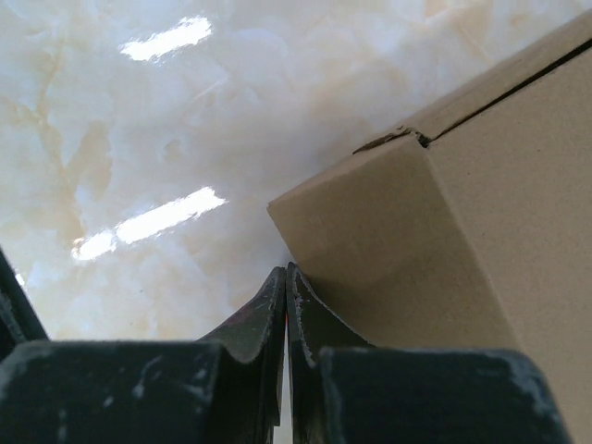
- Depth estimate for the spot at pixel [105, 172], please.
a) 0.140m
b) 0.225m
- a
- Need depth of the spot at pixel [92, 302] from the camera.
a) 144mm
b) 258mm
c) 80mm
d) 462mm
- a
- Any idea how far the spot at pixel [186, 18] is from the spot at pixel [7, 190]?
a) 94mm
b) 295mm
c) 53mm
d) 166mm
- a
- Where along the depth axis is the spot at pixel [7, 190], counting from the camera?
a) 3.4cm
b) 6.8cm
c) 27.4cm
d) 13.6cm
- d
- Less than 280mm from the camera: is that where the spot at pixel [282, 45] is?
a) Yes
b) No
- a
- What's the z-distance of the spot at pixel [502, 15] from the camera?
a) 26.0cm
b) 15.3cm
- b
